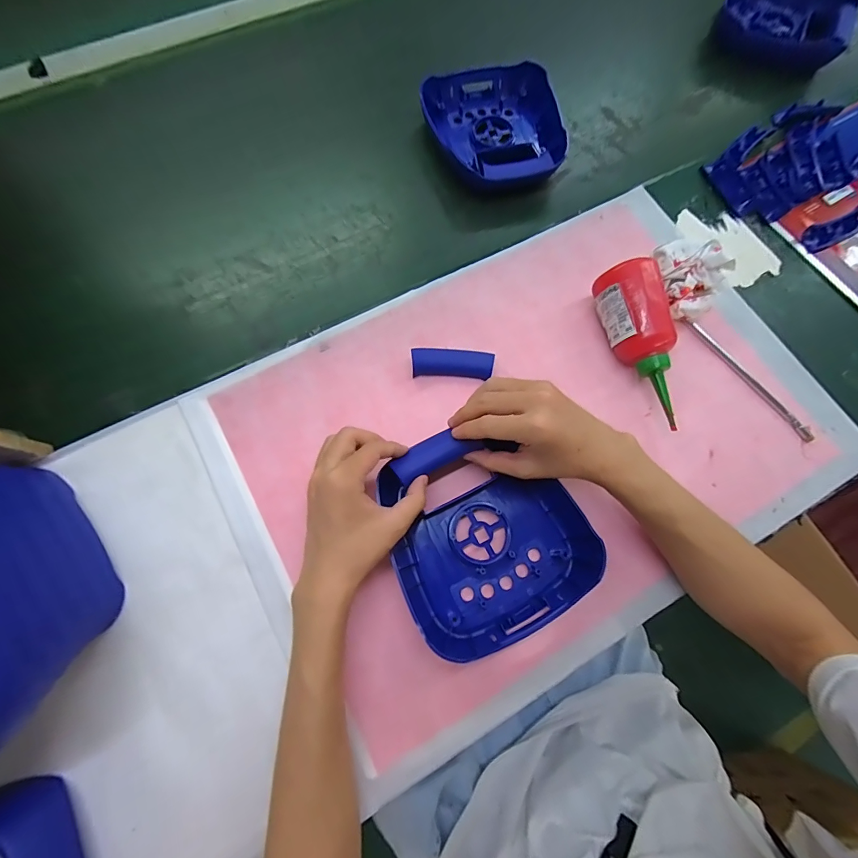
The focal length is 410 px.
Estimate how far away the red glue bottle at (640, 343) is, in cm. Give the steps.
Opposite edges: (624, 261), (673, 431)
True span ~ 18.3 cm
Span in the image = sqrt((673 - 624)**2 + (431 - 261)**2) = 177 px
Distance = focal length * true span / span in the image = 410 * 18.3 / 177 = 42.4 cm
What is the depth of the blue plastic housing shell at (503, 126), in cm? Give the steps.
Opposite edges: (434, 137), (561, 116)
True span ~ 16.5 cm
Span in the image = sqrt((561 - 434)**2 + (137 - 116)**2) = 129 px
Distance = focal length * true span / span in the image = 410 * 16.5 / 129 = 52.4 cm
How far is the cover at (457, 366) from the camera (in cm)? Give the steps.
Opposite edges: (411, 362), (493, 366)
True span ~ 8.5 cm
Span in the image = sqrt((493 - 411)**2 + (366 - 362)**2) = 82 px
Distance = focal length * true span / span in the image = 410 * 8.5 / 82 = 42.5 cm
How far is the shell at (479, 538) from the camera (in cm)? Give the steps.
Opposite edges: (425, 439), (534, 632)
True span ~ 20.0 cm
Span in the image = sqrt((534 - 425)**2 + (632 - 439)**2) = 222 px
Distance = focal length * true span / span in the image = 410 * 20.0 / 222 = 36.9 cm
